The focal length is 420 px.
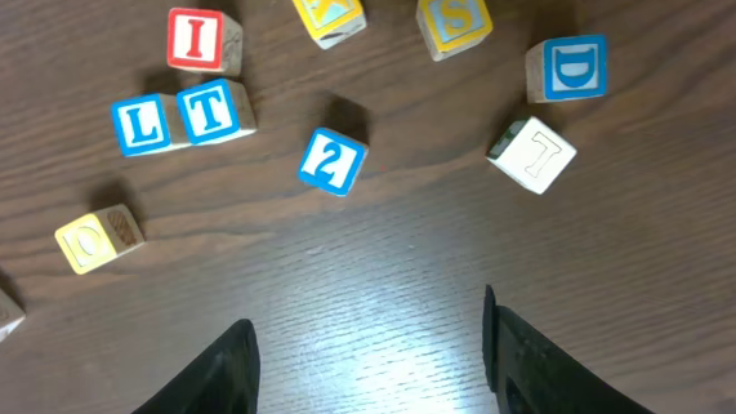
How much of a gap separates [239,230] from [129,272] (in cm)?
8.3

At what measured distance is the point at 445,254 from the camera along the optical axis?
263 mm

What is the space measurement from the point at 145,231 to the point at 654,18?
0.333 meters

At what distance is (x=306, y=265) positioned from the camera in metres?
0.270

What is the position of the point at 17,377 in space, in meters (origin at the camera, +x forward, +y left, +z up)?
(0.299, 0.253, -0.123)

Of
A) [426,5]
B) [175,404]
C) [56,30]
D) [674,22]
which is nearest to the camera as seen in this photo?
[175,404]

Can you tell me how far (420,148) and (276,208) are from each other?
0.098 m

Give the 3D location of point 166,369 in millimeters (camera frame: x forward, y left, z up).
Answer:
(291, 140, -113)

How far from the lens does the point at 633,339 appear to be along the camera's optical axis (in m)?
0.265

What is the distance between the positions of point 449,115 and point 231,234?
0.156 meters

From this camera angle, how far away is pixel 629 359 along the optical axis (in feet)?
0.879

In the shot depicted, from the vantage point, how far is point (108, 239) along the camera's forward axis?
0.243m

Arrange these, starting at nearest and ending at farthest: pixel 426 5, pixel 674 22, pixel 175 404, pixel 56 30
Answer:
pixel 175 404
pixel 426 5
pixel 674 22
pixel 56 30

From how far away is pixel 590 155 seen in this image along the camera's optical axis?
0.247m

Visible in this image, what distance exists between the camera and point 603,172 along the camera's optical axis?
0.248m

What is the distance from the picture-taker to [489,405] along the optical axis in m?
0.280

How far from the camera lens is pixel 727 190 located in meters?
0.245

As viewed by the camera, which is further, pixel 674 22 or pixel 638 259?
pixel 638 259

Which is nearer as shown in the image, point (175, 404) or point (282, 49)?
point (175, 404)

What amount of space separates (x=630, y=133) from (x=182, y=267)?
29.1 cm

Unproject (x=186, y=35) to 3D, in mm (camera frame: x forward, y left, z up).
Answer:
(219, 97, 92)
